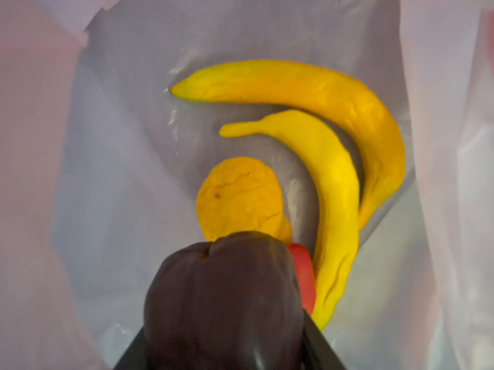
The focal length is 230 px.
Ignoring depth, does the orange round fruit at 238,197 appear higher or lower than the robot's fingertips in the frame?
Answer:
higher
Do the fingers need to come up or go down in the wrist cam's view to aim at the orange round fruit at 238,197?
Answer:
up
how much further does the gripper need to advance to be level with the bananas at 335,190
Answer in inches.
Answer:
3.3
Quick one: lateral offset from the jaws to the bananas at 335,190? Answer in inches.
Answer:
3.2 to the right
